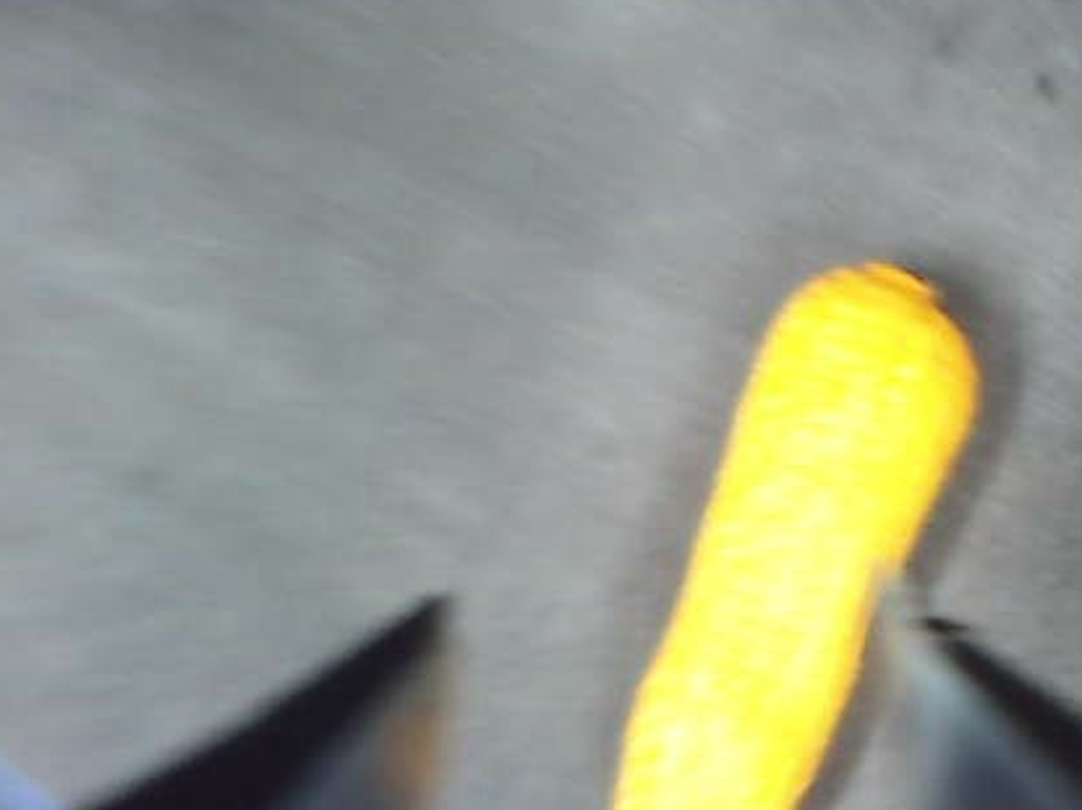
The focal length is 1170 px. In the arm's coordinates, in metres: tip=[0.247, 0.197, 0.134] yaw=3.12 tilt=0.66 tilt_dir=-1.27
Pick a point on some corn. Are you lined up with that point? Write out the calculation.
Corn: at (793, 589)
Going straight down, the gripper lands at: (785, 654)
Error right in the image ≈ 0.002 m
Error up in the image ≈ 0.012 m
Image right, in the arm's axes = (cos(yaw), sin(yaw)) = (cos(3.12), sin(3.12)) = (-1.000, 0.022)
Image up, in the arm's axes = (-sin(yaw), cos(yaw)) = (-0.022, -1.000)
Move = error right × image right + error up × image up = 0.002 × (-1.000, 0.022) + 0.012 × (-0.022, -1.000) = (-0.002, -0.012) m
Target = tip + move = (0.247, 0.197) + (-0.002, -0.012) = (0.245, 0.185) m
Length of the move = √((-0.002)² + (-0.012)²) = 0.012 m
Lined up (within 0.02 m)? 0.012 < 0.02, so yes
